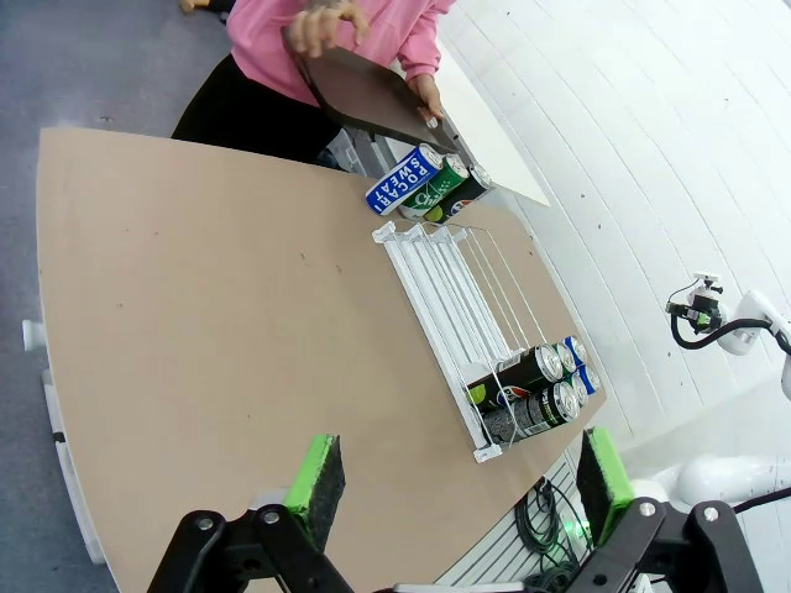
Between the can at [418, 167] and the rack at [454, 272], the one that lies farther from the camera is the rack.
A gripper closing on the can at [418, 167] needs an opening of about 5.0 centimetres.
From the rack at [454, 272] to the can at [418, 167] it is 22.1 centimetres.
